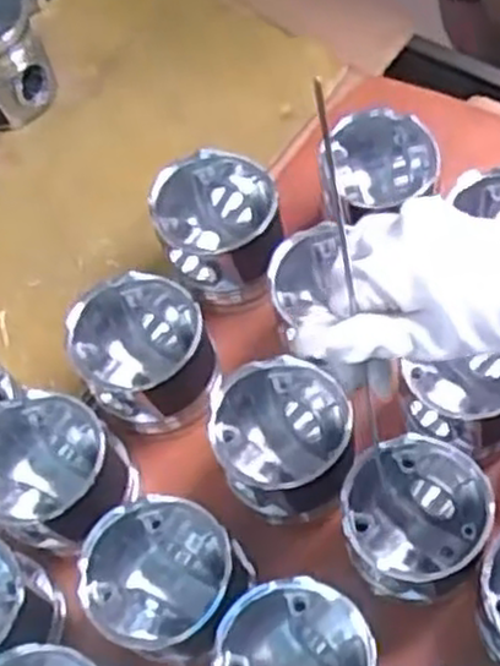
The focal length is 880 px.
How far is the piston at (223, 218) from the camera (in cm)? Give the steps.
Opposite edges: (217, 149), (217, 307)
Physical size ≈ 12.3 cm
Size in pixels = 307 − 149 = 158 px
Depth = focal length × physical size / size in pixels = 880 × 12.3 / 158 = 68.5 cm
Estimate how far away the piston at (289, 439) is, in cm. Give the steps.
Opposite edges: (281, 355), (281, 523)
Physical size ≈ 11.5 cm
Size in pixels = 523 − 355 = 168 px
Depth = focal length × physical size / size in pixels = 880 × 11.5 / 168 = 60.2 cm
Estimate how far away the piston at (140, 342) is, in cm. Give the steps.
Opposite edges: (140, 272), (140, 433)
Physical size ≈ 11.8 cm
Size in pixels = 433 − 272 = 161 px
Depth = focal length × physical size / size in pixels = 880 × 11.8 / 161 = 64.5 cm
